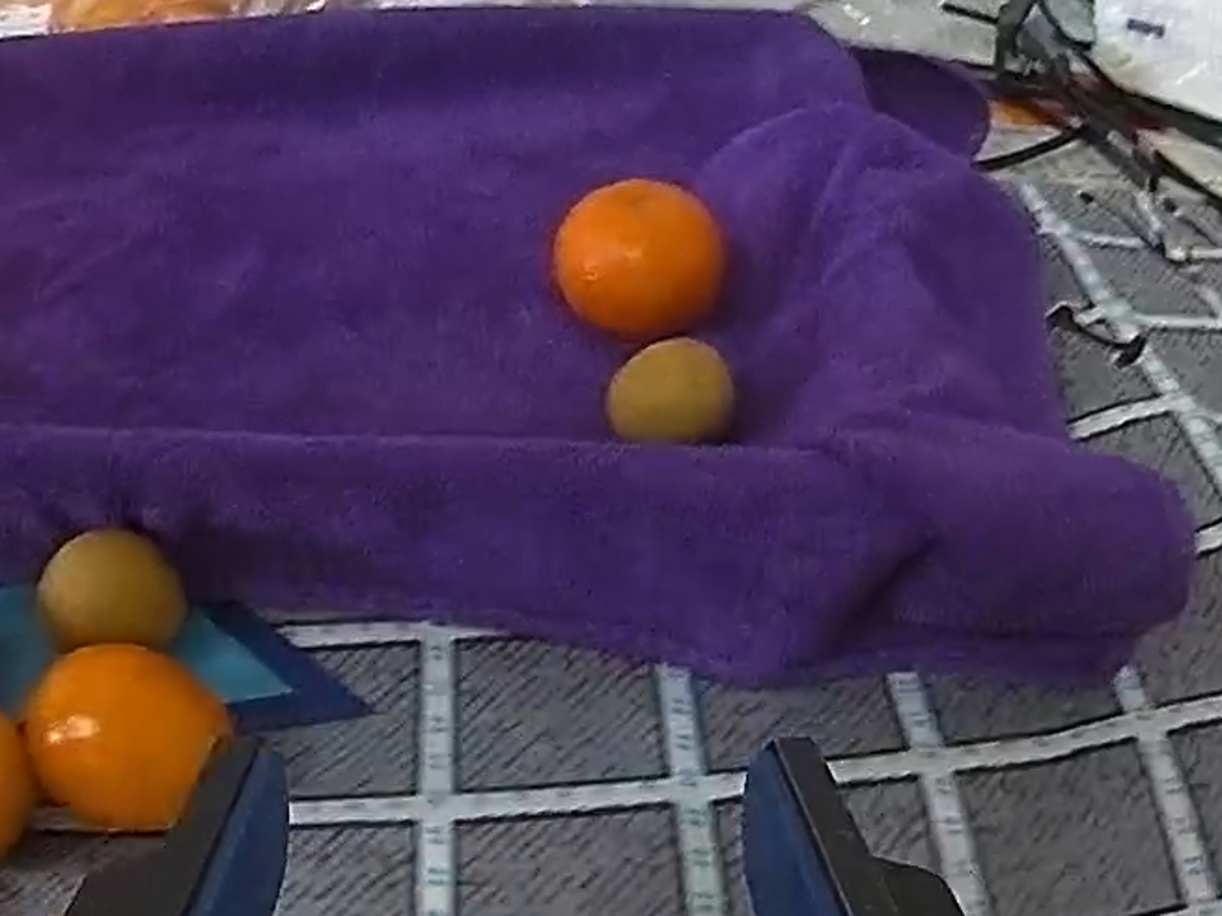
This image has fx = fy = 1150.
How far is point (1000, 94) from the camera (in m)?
0.384
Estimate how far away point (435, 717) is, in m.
0.203
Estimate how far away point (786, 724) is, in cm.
19.6
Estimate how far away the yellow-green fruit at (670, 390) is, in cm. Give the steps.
Physical size ≈ 2.5 cm
Edges: (609, 390), (734, 390)
Apparent size = 734 - 609 = 125 px
Distance from the camera = focal length · physical size / apparent size = 1150 · 2.5 / 125 = 23.0 cm
